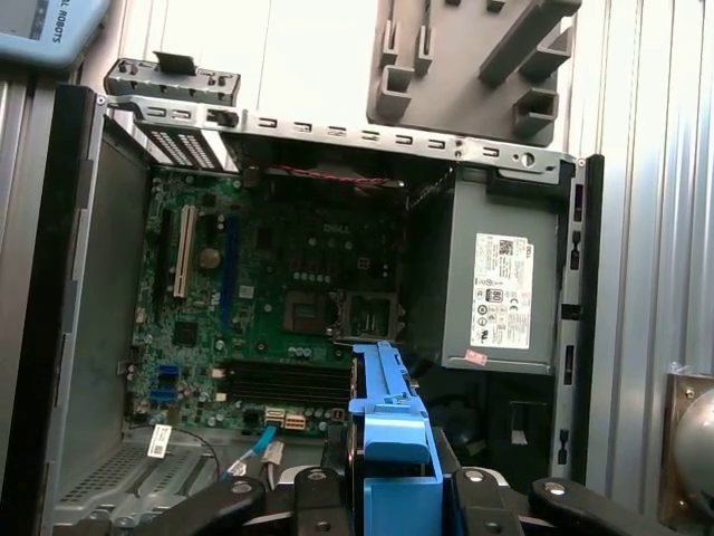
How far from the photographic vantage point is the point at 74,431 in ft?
1.061

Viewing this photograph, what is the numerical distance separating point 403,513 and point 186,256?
347 millimetres

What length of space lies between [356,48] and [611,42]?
296 millimetres

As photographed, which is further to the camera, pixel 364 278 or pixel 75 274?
pixel 364 278

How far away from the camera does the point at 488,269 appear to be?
0.998 ft

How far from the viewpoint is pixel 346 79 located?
463 mm

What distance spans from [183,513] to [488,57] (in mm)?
481

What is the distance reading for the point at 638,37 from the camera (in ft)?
1.656

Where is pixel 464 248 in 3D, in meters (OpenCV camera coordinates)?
(0.074, -0.018, 0.303)

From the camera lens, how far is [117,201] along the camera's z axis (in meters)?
0.360

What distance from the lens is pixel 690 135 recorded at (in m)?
0.504

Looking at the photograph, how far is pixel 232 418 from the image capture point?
0.413 meters

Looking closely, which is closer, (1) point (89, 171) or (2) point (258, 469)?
(1) point (89, 171)

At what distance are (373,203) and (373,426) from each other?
327 millimetres

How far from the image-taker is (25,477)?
0.822ft

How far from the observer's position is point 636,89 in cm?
50.0

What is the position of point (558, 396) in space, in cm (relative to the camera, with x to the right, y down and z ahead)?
(13.5, 8.2, 29.4)

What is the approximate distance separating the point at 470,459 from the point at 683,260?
330 millimetres

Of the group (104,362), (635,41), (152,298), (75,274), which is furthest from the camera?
(635,41)

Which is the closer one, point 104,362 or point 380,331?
point 104,362

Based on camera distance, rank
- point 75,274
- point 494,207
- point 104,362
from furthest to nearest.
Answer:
point 104,362 > point 494,207 > point 75,274

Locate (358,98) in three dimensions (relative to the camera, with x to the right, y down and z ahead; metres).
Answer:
(0.002, -0.184, 0.463)

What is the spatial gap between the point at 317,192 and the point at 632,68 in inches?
16.01
